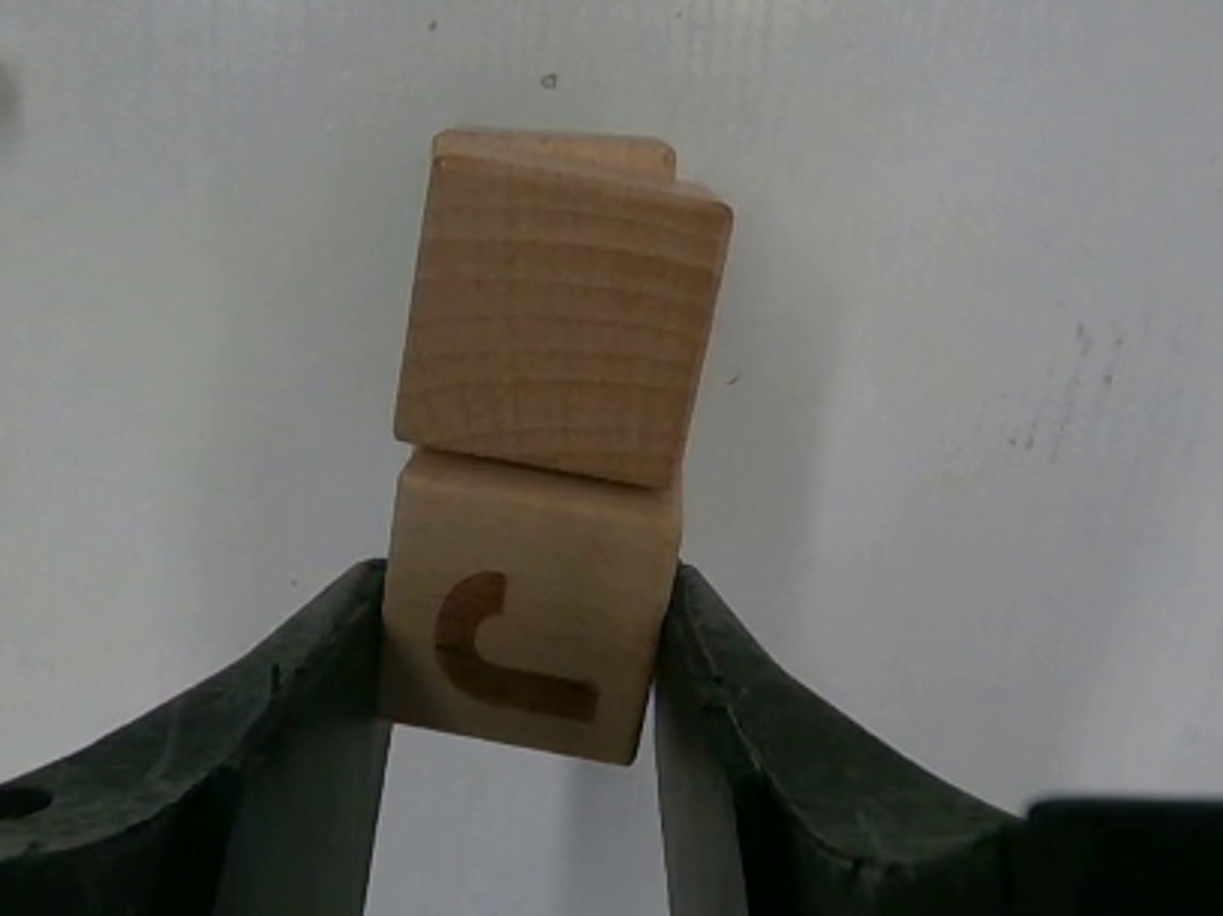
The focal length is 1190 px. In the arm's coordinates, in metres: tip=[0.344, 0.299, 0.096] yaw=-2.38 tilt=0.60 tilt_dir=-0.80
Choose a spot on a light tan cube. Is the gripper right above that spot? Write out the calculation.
Light tan cube: pixel (530, 581)
Where the gripper would land: (522, 588)
Gap right in the image ≈ 0.003 m
Gap up in the image ≈ 0.011 m
Image right, in the arm's axes = (cos(yaw), sin(yaw)) = (cos(-2.38), sin(-2.38)) = (-0.724, -0.690)
Image up, in the arm's axes = (-sin(yaw), cos(yaw)) = (0.690, -0.724)
Move = gap right × image right + gap up × image up = 0.003 × (-0.724, -0.690) + 0.011 × (0.690, -0.724) = (0.005, -0.010) m
Target = tip + move = (0.344, 0.299) + (0.005, -0.010) = (0.349, 0.289) m
Distance to move = √(0.005² + (-0.010)²) = 0.011 m
Lined up (within 0.02 m)? 0.011 < 0.02, so yes
